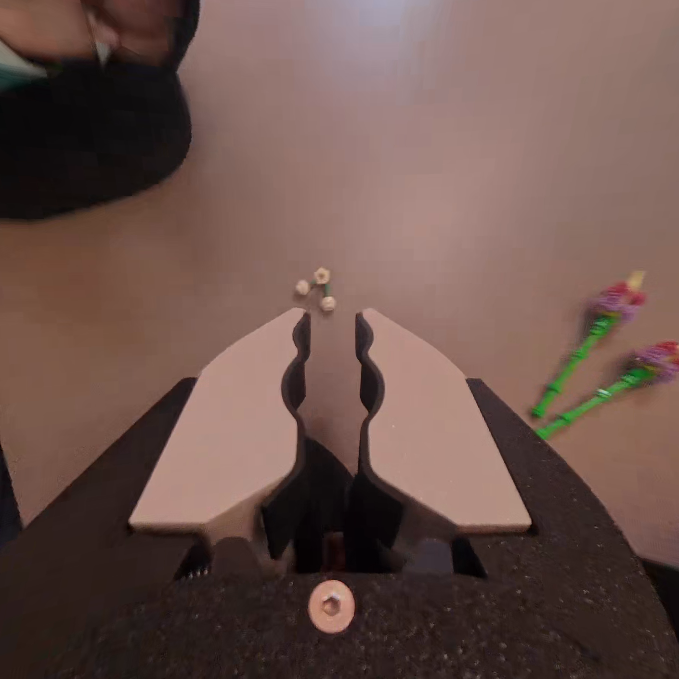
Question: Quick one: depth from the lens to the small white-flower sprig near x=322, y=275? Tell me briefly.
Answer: Close to 19.1 cm.

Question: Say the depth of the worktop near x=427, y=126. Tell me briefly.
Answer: Somewhere near 23.8 cm.

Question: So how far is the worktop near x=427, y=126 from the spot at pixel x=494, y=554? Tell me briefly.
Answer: Around 24.4 cm.

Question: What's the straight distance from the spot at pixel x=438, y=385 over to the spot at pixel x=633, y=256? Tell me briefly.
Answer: That's roughly 20.2 cm.

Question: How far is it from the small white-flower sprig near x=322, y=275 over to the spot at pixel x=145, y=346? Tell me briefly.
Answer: Roughly 9.2 cm in a straight line.

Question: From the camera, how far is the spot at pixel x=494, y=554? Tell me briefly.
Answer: Approximately 6.0 cm.

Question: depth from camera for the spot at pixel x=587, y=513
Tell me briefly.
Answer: Around 6.6 cm.

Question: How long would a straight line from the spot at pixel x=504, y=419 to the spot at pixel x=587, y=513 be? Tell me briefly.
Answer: roughly 2.3 cm

